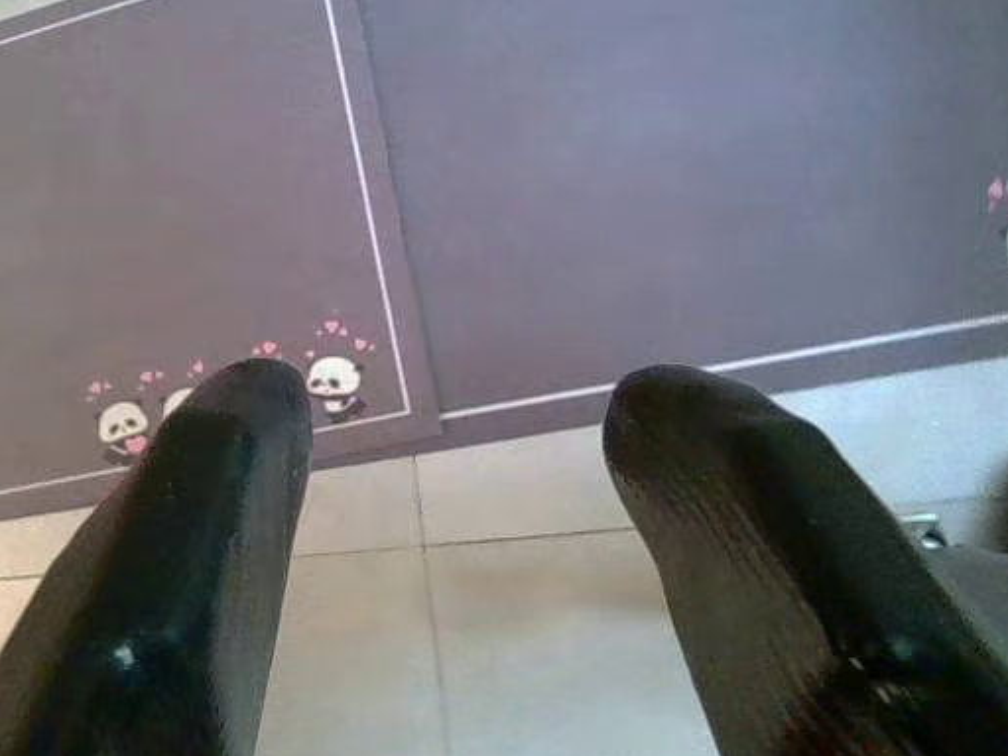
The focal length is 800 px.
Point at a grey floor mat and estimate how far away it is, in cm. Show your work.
Pixel: (73, 241)
Opposite edges: (28, 15), (107, 479)
Size in the image = sqrt((107 - 28)**2 + (479 - 15)**2) = 471 px
True size ~ 41.9 cm
Distance = focal length * true size / size in the image = 800 * 41.9 / 471 = 71.2 cm
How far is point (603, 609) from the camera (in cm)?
62.4
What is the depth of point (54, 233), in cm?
69.6
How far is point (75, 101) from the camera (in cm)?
70.1
